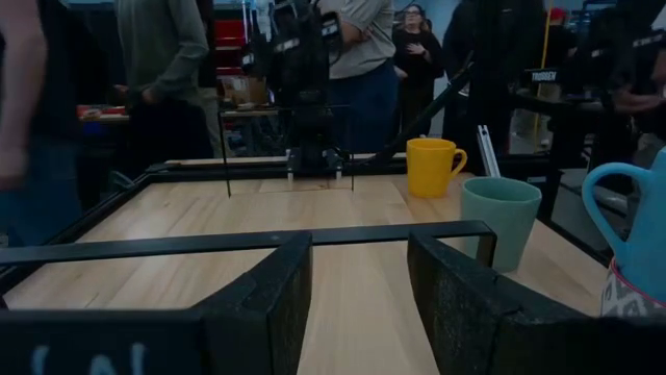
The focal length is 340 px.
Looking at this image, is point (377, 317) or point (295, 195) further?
point (295, 195)

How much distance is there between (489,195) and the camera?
45.1cm

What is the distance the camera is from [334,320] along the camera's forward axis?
337 mm

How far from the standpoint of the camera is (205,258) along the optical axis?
0.444 meters

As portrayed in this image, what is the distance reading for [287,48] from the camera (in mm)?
548

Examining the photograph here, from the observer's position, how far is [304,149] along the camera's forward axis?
0.745 metres

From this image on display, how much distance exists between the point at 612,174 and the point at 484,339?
0.268m

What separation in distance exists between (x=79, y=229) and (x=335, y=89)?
808 millimetres

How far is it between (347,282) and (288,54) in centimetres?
37.9

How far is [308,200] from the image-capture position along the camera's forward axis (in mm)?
635

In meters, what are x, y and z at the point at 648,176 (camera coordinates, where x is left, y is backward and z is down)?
(-0.202, -0.215, -0.009)

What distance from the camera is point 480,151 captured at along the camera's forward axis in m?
0.748

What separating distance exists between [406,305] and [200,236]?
0.919 feet

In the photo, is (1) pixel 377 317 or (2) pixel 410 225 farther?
(1) pixel 377 317

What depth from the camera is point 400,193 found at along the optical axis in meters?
0.665

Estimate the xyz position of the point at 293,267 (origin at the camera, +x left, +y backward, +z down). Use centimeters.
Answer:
(1.0, -7.9, 1.8)

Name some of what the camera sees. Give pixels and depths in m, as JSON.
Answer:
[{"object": "table", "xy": [358, 302], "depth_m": 0.361}]

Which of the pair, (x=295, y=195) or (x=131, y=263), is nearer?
(x=131, y=263)
